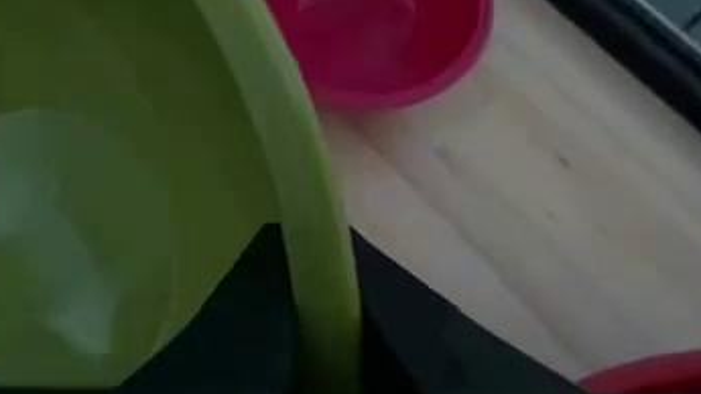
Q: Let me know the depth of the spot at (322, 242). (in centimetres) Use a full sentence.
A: The spot at (322, 242) sits 8.0 cm from the camera.
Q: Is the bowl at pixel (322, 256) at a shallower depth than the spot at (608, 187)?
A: Yes.
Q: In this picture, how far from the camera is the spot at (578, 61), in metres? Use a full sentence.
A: Looking through the camera, the spot at (578, 61) is about 0.364 m away.
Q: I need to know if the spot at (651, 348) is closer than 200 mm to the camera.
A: No.
